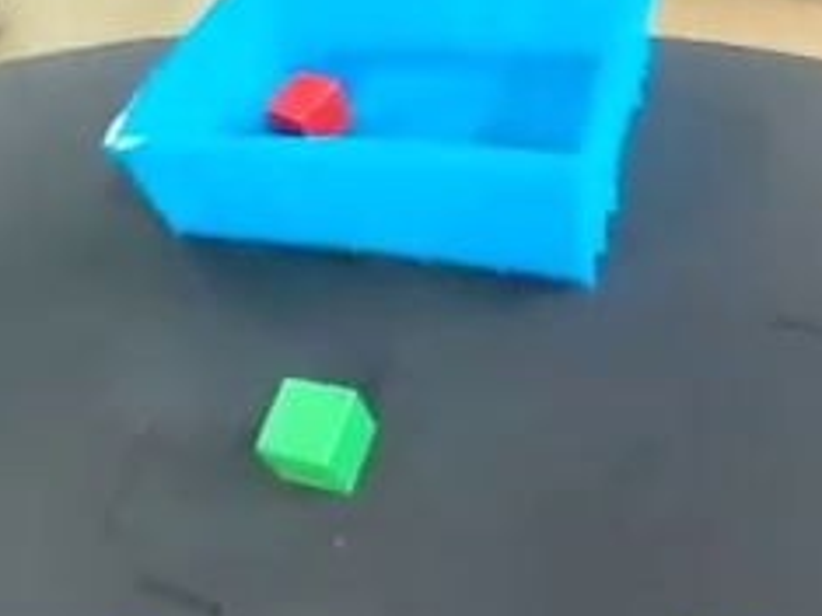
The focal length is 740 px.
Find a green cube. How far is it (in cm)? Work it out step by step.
Pixel: (316, 435)
Edge pixels: (266, 417), (373, 452)
Span in pixels = √((373 - 266)² + (452 - 417)²) = 113 px
True span ≈ 4.1 cm
Distance = focal length · true span / span in pixels = 740 · 4.1 / 113 = 26.8 cm
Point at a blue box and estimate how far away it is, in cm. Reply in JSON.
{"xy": [376, 218], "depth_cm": 29.7}
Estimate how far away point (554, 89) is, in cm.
35.3
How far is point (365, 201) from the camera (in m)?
0.287
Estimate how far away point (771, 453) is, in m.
0.249
